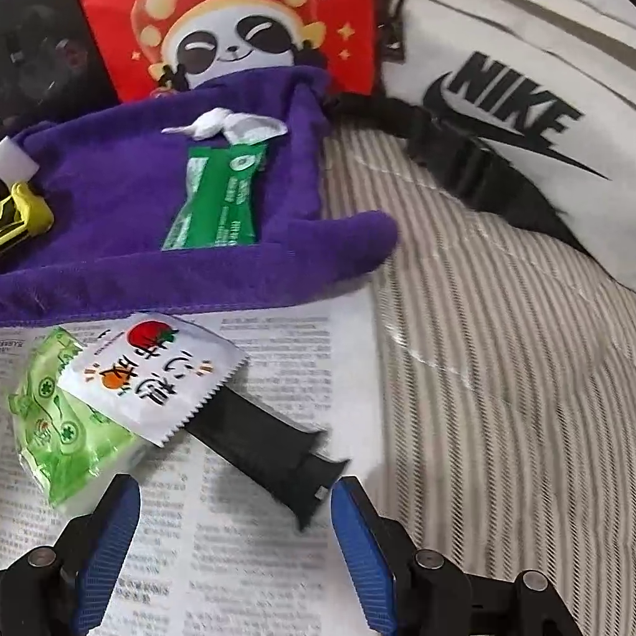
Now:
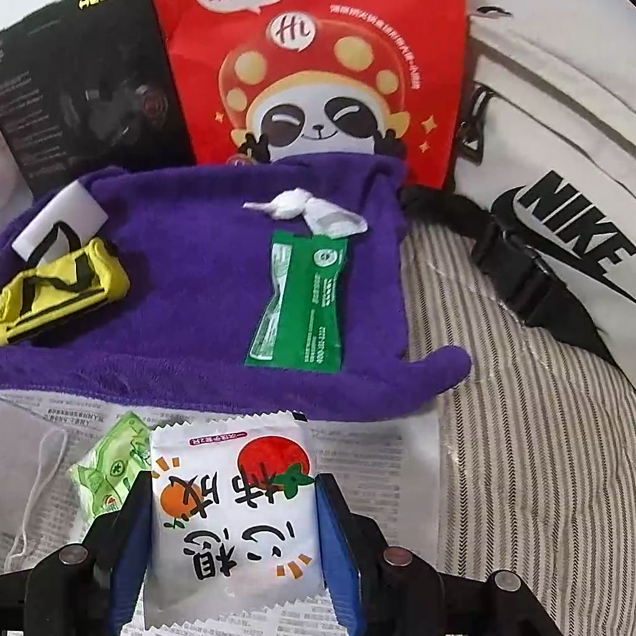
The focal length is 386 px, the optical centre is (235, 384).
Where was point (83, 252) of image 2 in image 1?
[10, 197]
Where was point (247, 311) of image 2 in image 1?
[161, 219]
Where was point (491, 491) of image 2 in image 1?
[448, 375]
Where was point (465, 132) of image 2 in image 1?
[385, 35]
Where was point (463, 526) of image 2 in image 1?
[415, 414]
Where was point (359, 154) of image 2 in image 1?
[276, 68]
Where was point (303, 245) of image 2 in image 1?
[220, 154]
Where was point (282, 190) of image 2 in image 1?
[202, 112]
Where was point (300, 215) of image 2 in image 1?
[220, 131]
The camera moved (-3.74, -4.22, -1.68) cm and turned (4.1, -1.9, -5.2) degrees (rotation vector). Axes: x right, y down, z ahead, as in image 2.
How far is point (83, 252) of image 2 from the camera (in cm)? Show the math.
Same point in image 1: (10, 197)
Lens distortion: too large to triangulate
Depth by eye ≈ 27.6 cm
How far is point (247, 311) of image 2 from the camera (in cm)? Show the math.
Same point in image 1: (161, 219)
Lens distortion: too large to triangulate
Depth by eye ≈ 24.8 cm
